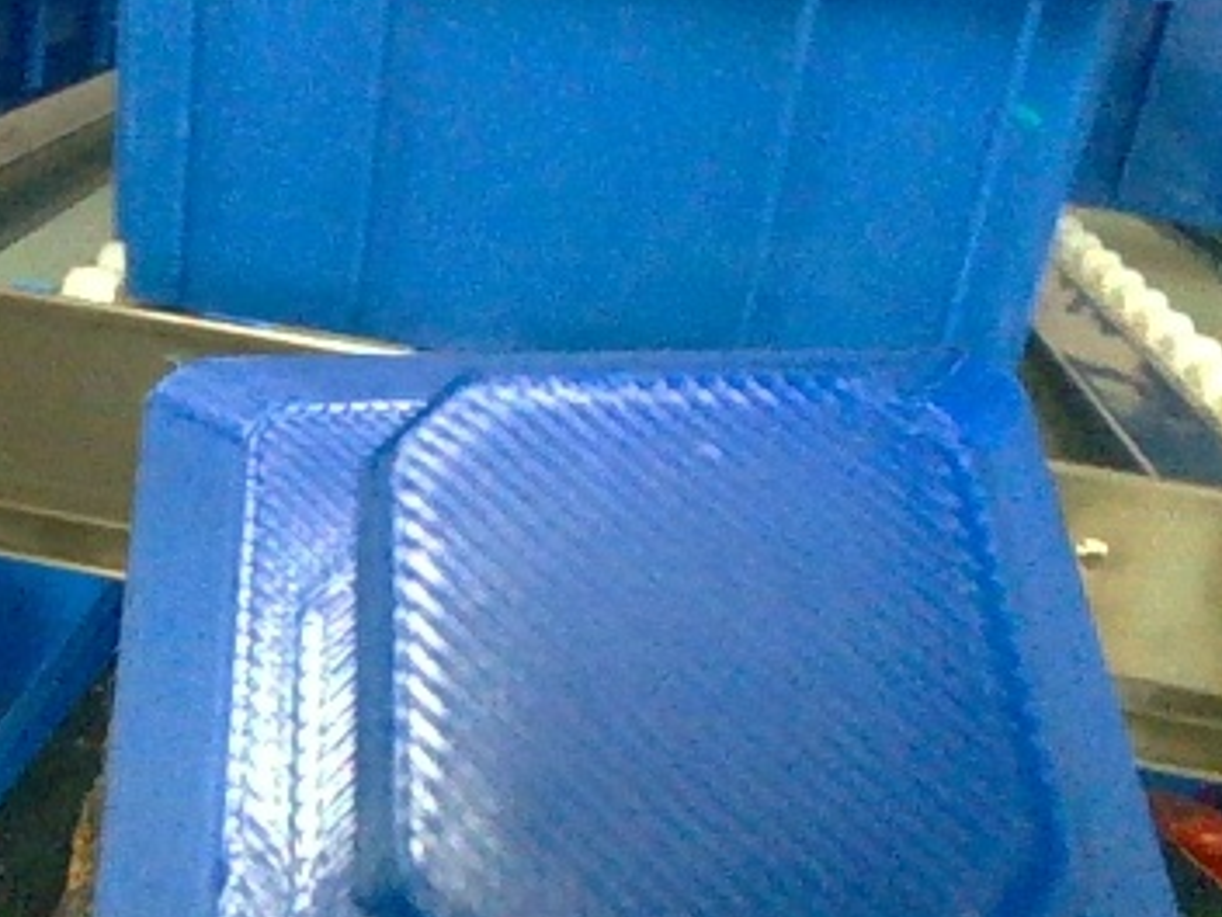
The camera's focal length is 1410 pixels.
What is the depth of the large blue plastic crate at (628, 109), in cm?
45.8
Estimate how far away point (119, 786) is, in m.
0.065
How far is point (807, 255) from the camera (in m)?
0.464
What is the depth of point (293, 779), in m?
0.063
